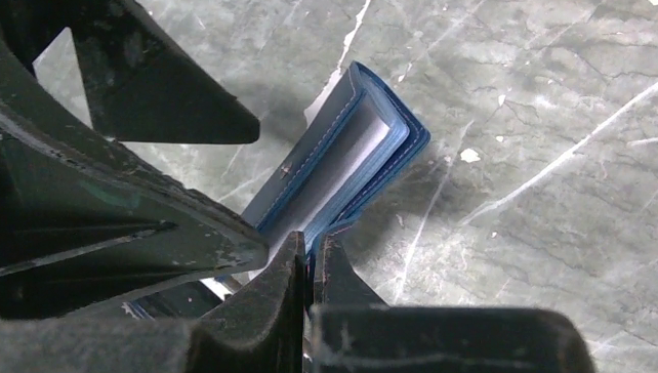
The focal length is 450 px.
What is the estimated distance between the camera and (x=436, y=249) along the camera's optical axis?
8.57 inches

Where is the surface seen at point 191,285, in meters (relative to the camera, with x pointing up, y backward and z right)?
(-0.065, -0.294, -0.091)

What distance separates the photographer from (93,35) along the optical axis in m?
0.181

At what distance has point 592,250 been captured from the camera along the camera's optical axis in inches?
7.33

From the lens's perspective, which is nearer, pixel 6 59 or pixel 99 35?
pixel 6 59

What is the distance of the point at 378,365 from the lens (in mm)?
31

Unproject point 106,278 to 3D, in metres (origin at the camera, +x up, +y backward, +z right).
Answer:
(-0.029, -0.141, -0.071)

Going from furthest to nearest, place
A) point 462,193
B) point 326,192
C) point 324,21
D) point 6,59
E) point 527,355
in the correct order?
point 324,21 → point 462,193 → point 326,192 → point 6,59 → point 527,355

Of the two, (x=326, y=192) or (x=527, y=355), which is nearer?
(x=527, y=355)

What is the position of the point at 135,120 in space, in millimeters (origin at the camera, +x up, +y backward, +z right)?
(30, -206, -89)

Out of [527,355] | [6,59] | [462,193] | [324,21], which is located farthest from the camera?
[324,21]

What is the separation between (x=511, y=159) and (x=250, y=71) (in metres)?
0.156

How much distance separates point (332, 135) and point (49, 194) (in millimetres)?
98

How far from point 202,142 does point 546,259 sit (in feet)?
0.555

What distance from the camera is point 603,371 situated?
0.186 meters

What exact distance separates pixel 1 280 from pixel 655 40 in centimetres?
24.0

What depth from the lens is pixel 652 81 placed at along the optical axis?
0.174m

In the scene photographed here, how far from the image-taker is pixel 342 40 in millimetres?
237

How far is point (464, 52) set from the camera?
208mm

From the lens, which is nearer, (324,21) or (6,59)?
(6,59)

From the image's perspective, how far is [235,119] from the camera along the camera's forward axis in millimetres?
214

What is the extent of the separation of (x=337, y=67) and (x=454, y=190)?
3.54 inches

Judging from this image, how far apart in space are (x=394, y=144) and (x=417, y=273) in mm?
82
